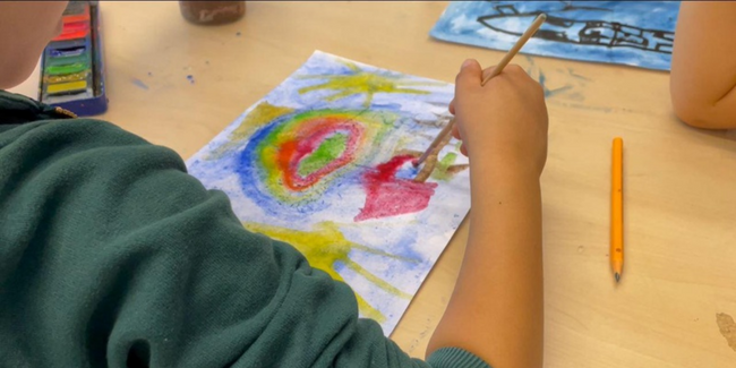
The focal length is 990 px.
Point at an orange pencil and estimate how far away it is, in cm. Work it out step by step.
Position in the image: (617, 210)
Opposite edges: (616, 281), (617, 137)
Size in the image = √((617 - 616)² + (281 - 137)²) = 144 px
Real size ≈ 12.9 cm
Distance from the camera = focal length · real size / size in the image = 990 · 12.9 / 144 = 88.7 cm
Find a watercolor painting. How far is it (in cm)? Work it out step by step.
Position in the image: (348, 176)
Opposite edges: (250, 108), (445, 244)
Size in the image = √((445 - 250)² + (244 - 108)²) = 238 px
Real size ≈ 23.2 cm
Distance from the camera = focal length · real size / size in the image = 990 · 23.2 / 238 = 96.5 cm
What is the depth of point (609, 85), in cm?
105.7
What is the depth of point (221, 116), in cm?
106.5
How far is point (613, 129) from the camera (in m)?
0.994
